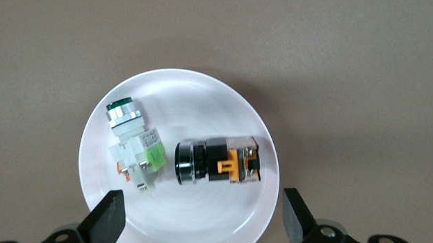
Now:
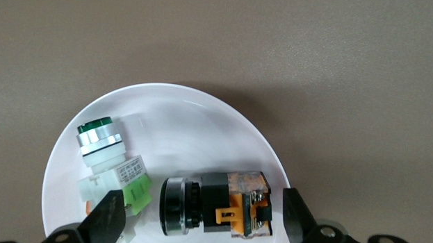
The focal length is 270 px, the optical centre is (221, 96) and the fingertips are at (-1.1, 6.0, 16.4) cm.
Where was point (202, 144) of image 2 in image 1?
[206, 117]
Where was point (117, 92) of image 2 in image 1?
[136, 77]
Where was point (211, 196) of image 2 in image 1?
[213, 153]
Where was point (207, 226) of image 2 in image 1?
[211, 176]
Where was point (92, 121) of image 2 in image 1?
[117, 101]
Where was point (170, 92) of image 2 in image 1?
[179, 76]
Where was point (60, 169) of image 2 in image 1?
[92, 140]
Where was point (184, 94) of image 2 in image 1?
[190, 77]
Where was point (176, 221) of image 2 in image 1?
[187, 173]
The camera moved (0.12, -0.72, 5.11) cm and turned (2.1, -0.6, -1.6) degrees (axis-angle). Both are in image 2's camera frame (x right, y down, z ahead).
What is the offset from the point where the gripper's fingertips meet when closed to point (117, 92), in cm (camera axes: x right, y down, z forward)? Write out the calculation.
In image 1: (136, 77)
Lens distortion: small
Without the rotation = (136, 77) rotated by (-2.1, 0.6, 1.6) degrees = (140, 85)
Disparity in x = 140 − 117 = 23 px
Pixels from centre = 140 − 221 = -81 px
Depth = (focal length × move right − pixels from centre × move ahead) ÷ disparity = (270 × 0.12 − (-81) × 5.11) ÷ 23 = (32.4 − (-413.91)) ÷ 23 = 446.31 ÷ 23 = 19.4 cm
Right of the camera = (x − centre x) × depth ÷ focal length = (117 − 221) × 19.4 ÷ 270 = -7.5 cm
Down from the camera = (y − centre y) × depth ÷ focal length = (92 − 96) × 19.4 ÷ 270 = -0.3 cm
Offset = (right, down, depth) − fingertips = (-7.5, -0.3, 19.4) − (-1.1, 6.0, 16.4) = (-6.4, -6.3, 3.0) cm
If I closed now, would that point be between the fingertips? no
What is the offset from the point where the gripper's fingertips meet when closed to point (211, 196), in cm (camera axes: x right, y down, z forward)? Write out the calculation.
In image 1: (213, 153)
Lens distortion: small
Without the rotation = (213, 153) rotated by (-2.1, 0.6, 1.6) degrees = (214, 163)
Disparity in y = 163 − 196 = -33 px
Pixels from centre = 163 − 96 = 67 px
Depth = (focal length × move down − pixels from centre × move ahead) ÷ disparity = (270 × (-0.72) − 67 × 5.11) ÷ (-33) = (-194.4 − 342.37) ÷ (-33) = -536.77 ÷ (-33) = 16.3 cm
Right of the camera = (x − centre x) × depth ÷ focal length = (211 − 221) × 16.3 ÷ 270 = -0.6 cm
Down from the camera = (y − centre y) × depth ÷ focal length = (196 − 96) × 16.3 ÷ 270 = 6.0 cm
Offset = (right, down, depth) − fingertips = (-0.6, 6.0, 16.3) − (-1.1, 6.0, 16.4) = (0.5, 0.0, -0.1) cm
If I closed now, would that point be between the fingertips? yes
